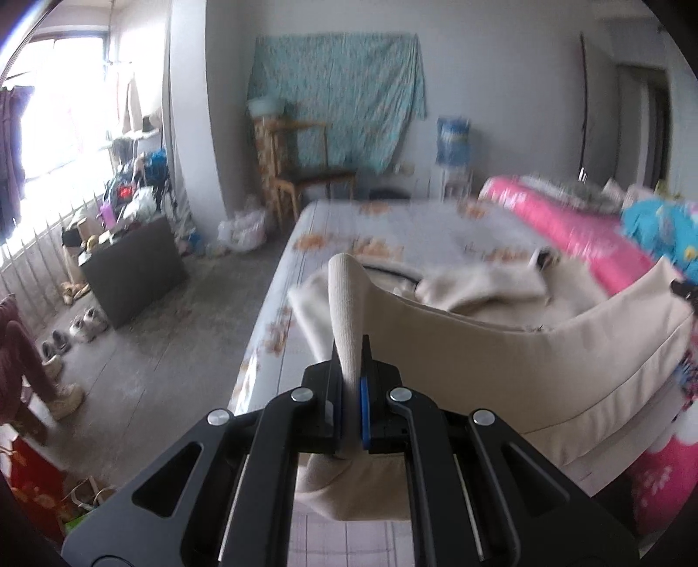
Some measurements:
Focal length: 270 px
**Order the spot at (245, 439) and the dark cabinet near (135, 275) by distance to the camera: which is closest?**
The spot at (245, 439), it seems.

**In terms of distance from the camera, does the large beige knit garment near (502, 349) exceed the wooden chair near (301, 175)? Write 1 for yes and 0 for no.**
0

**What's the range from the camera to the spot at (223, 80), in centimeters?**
Roughly 126.2 cm.

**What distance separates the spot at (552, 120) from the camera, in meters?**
The spot at (552, 120) sits about 1.585 m away.

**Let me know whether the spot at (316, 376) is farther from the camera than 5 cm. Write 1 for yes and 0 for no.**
1

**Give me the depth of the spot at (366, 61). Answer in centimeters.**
It's roughly 151.3 cm from the lens.

